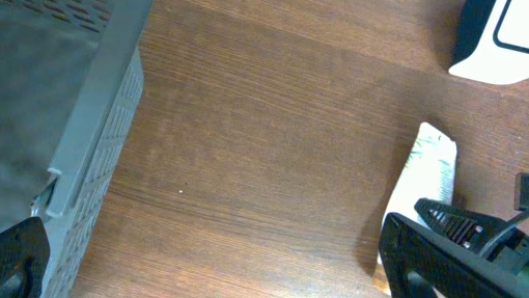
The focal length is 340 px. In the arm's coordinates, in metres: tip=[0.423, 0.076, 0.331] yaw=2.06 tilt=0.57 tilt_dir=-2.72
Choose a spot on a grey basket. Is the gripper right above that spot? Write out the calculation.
Grey basket: at (19, 1)
Spot straight below the gripper: (203, 170)
Error right in the picture ≈ -0.221 m
Error up in the picture ≈ 0.198 m
Picture right, in the arm's axes = (cos(yaw), sin(yaw)) = (cos(2.06), sin(2.06)) = (-0.470, 0.883)
Picture up, in the arm's axes = (-sin(yaw), cos(yaw)) = (-0.883, -0.470)
Move = error right · picture right + error up · picture up = -0.221 · (-0.470, 0.883) + 0.198 · (-0.883, -0.470) = (-0.071, -0.288) m
New position = tip + move = (0.423, 0.076) + (-0.071, -0.288) = (0.352, -0.212) m
Distance to move = √((-0.071)² + (-0.288)²) = 0.297 m
Lined up (within 0.02 m)? 0.297 ≥ 0.02, so no
